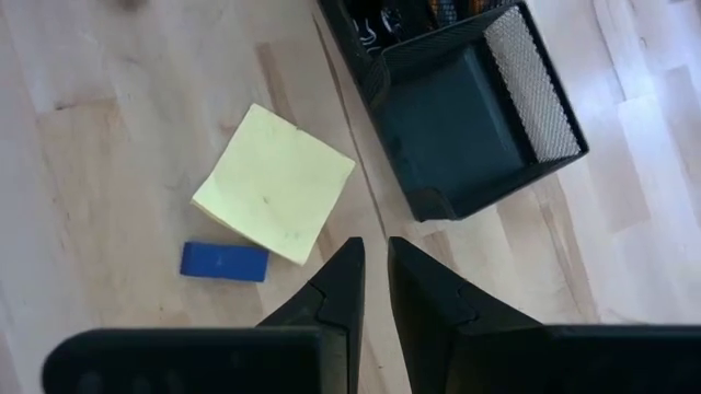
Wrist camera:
Looking at this picture, how long is the blue eraser at [220, 262] (cm)?
around 4.8 cm

More than 11 cm wide: is that true of the yellow sticky note at [268, 193]? Reply YES or NO.
NO.

Exceeds 0.8 cm in width: the blue eraser at [220, 262]? Reply YES or NO.
YES.

